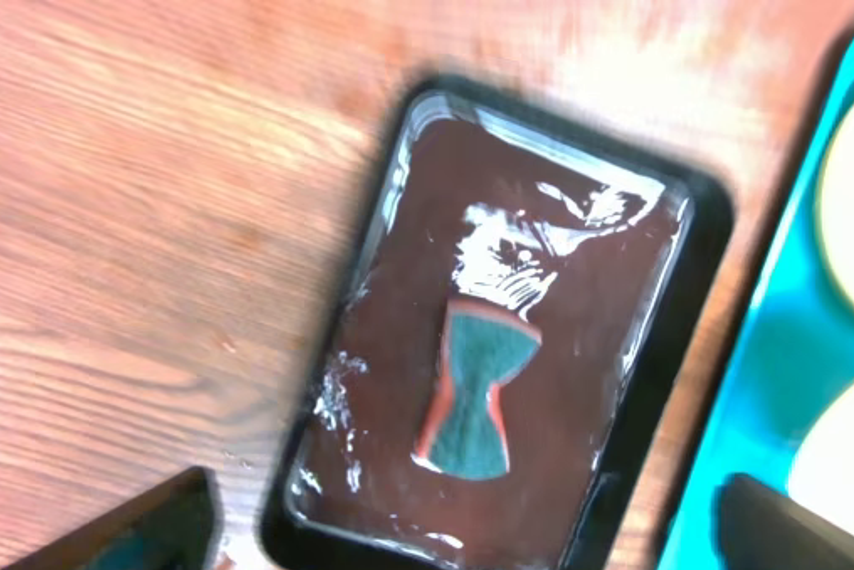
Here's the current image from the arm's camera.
What is the current distance between the fingertips and the sponge at (490, 345) (inches)? No need to be exact. Format: JSON -> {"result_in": 9}
